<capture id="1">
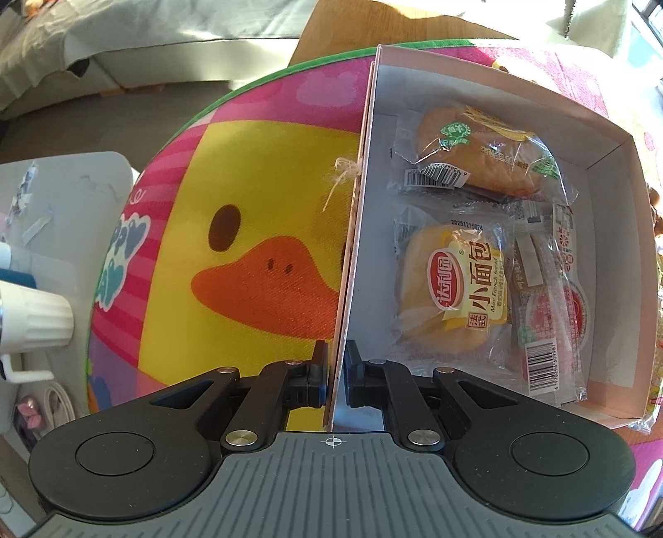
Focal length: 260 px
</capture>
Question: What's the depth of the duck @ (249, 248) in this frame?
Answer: Approximately 7.0 in

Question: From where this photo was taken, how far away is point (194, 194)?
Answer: Approximately 7.4 in

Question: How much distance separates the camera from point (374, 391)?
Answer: Approximately 3.4 in

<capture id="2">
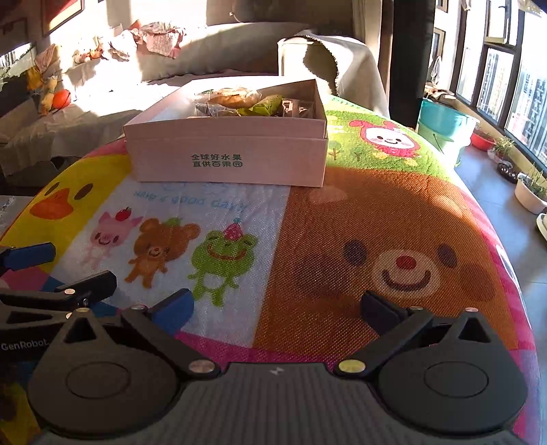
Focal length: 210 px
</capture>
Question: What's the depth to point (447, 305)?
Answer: Approximately 5.5 in

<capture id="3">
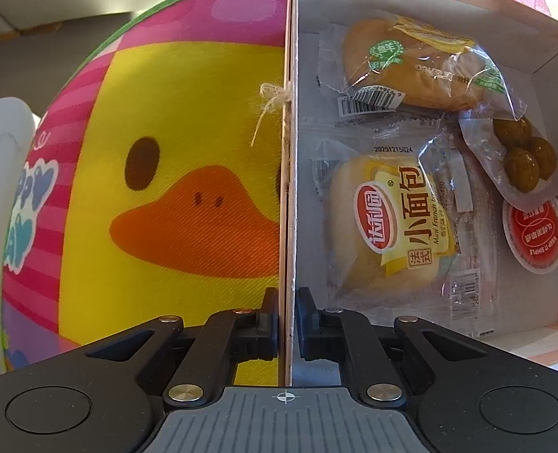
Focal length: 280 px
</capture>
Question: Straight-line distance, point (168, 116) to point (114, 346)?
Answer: Approximately 6.5 in

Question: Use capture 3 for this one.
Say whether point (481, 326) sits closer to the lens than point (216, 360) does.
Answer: Nope

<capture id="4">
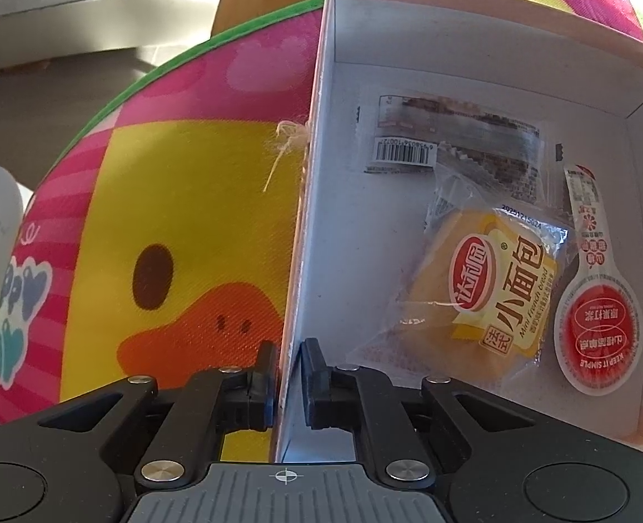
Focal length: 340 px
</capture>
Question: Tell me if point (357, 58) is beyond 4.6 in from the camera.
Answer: Yep

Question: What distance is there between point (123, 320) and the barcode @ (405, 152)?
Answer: Approximately 7.1 in

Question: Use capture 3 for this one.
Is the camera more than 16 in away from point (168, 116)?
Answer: Nope

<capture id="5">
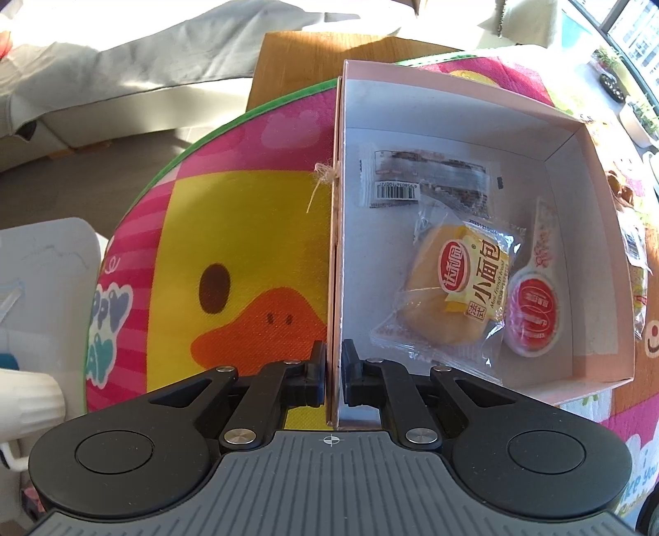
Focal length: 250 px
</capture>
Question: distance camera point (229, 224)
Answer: Approximately 6.9 in

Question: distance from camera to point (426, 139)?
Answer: Approximately 7.1 in

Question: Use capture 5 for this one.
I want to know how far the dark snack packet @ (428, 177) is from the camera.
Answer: Approximately 6.9 in

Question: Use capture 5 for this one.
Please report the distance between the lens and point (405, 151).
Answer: Approximately 7.1 in

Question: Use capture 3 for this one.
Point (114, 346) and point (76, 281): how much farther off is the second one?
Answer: Approximately 3.9 in

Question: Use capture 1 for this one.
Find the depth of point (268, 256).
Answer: Approximately 6.9 in

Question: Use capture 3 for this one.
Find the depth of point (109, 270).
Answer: Approximately 6.6 in

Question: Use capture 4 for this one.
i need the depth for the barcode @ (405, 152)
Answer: Approximately 7.1 in

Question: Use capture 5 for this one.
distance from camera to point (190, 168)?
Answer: Approximately 7.3 in

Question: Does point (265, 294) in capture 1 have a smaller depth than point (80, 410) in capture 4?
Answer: Nope

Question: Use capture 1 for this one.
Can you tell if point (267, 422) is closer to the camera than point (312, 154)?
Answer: Yep

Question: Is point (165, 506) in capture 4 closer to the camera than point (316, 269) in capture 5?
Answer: Yep

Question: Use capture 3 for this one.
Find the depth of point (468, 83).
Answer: Approximately 5.3 in

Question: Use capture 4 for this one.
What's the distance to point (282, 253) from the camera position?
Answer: Approximately 6.7 in

